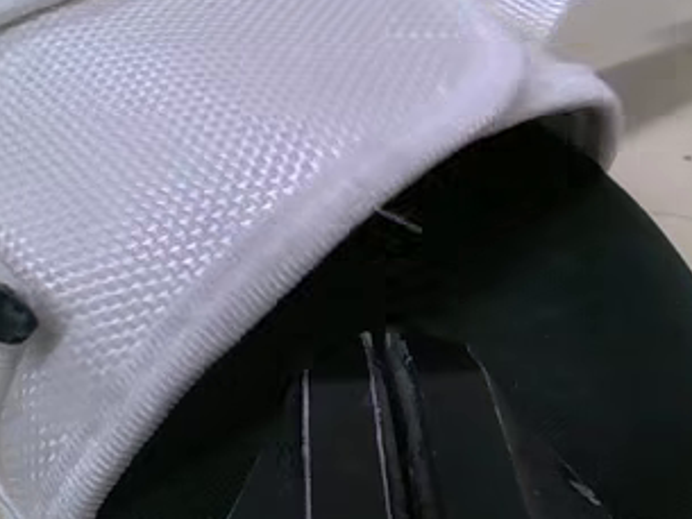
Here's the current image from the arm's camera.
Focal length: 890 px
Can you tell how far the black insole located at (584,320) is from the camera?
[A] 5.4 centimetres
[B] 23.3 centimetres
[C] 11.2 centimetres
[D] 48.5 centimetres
[C]
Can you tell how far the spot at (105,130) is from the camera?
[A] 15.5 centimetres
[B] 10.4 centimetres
[B]
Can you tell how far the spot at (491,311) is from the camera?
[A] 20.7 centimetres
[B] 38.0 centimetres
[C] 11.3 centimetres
[C]
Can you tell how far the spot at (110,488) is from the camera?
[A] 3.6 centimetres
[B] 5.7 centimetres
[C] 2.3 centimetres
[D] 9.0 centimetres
[D]
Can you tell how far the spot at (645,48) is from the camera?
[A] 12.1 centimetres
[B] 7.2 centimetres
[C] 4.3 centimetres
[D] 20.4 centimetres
[D]
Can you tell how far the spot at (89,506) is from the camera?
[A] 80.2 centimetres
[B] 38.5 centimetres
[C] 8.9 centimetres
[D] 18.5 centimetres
[C]
